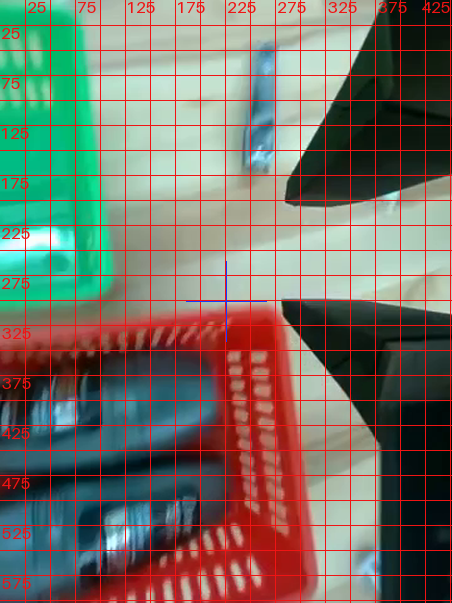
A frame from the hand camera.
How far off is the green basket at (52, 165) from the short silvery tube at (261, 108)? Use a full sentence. The vector from the short silvery tube at (261, 108) to the green basket at (52, 165) has a length of 118 mm.
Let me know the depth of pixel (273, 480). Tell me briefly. The distance between the lens and pixel (273, 480) is 174 mm.
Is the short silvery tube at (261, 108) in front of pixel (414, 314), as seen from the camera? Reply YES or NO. NO
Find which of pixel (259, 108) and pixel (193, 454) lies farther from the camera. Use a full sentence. Of pixel (259, 108) and pixel (193, 454), the more remote from the camera is pixel (259, 108).
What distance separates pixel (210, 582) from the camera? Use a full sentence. Judging by eye, pixel (210, 582) is 164 mm from the camera.
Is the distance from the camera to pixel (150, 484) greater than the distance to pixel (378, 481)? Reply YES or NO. NO
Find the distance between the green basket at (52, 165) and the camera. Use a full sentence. The camera is separated from the green basket at (52, 165) by 200 mm.
